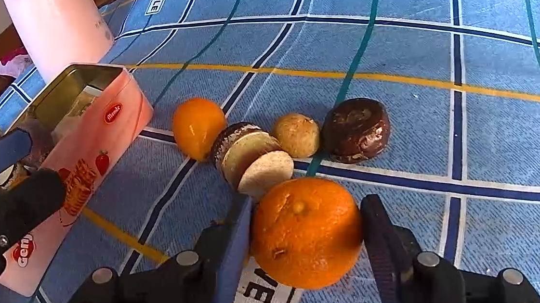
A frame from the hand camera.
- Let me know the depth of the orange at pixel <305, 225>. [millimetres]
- 99 millimetres
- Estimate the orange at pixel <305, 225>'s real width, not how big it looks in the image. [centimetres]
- 4.1 centimetres
